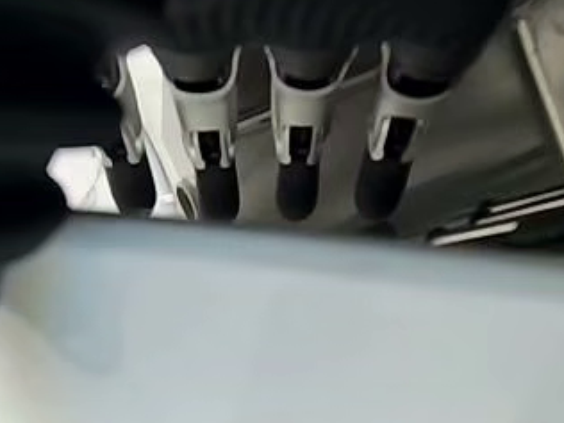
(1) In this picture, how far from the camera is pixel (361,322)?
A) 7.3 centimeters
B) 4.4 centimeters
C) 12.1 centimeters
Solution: A
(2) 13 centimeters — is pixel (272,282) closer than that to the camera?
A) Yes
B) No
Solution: A
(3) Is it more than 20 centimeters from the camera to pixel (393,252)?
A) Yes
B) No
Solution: B
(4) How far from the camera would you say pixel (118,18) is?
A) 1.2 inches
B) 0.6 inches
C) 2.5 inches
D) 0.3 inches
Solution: C
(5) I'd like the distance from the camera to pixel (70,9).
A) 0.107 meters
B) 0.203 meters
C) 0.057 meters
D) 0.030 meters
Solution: C
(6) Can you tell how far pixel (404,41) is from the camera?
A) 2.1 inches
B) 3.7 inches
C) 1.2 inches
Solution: B
